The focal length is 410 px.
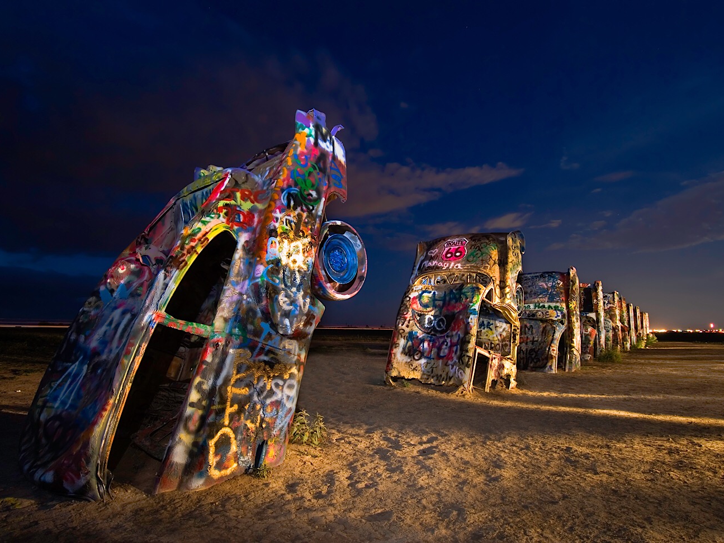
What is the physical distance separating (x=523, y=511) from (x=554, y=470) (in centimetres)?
119

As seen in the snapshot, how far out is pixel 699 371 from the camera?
14.1 meters

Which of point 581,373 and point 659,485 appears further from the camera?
point 581,373

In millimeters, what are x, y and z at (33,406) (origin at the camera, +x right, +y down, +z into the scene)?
(-2960, 1213, 3568)

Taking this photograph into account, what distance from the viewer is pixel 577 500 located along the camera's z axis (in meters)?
3.27

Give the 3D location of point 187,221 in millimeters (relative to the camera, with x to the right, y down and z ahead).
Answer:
(-1742, -502, 3981)

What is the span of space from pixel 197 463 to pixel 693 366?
64.2 ft

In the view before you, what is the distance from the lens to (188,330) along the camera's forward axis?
10.4ft

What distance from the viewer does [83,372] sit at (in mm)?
3477

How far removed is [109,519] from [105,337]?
1559mm

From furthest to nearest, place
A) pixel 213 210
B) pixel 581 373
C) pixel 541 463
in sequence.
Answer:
1. pixel 581 373
2. pixel 541 463
3. pixel 213 210

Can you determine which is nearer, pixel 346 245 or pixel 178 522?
pixel 178 522

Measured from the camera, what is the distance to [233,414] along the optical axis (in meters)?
3.30

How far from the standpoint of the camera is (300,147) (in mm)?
4021

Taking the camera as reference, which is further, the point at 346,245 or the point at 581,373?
the point at 581,373

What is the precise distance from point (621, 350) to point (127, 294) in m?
30.1

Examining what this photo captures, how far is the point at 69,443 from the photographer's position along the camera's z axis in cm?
301

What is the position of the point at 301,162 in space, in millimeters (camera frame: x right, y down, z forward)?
(-607, -1081, 4002)

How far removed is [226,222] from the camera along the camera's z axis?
11.8 ft

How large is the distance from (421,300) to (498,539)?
757 cm

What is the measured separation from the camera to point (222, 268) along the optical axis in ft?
16.3

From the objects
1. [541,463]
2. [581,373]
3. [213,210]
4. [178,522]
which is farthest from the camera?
[581,373]

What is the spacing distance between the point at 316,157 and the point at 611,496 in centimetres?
397
